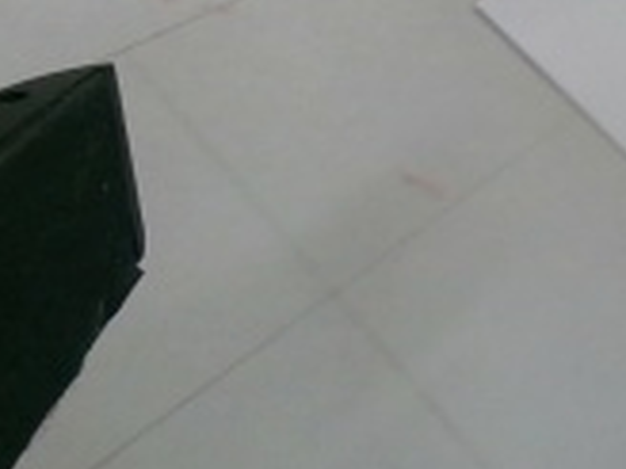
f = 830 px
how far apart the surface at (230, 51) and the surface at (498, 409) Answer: I'd say 5.0 inches.
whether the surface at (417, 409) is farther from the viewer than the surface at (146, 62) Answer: No.
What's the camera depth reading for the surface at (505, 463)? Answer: Its depth is about 7.7 inches.
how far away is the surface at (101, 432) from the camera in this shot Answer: That's 7.7 inches.
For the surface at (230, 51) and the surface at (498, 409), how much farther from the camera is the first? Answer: About 1.7 inches.
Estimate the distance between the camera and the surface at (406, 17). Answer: 10.2 inches, roughly.
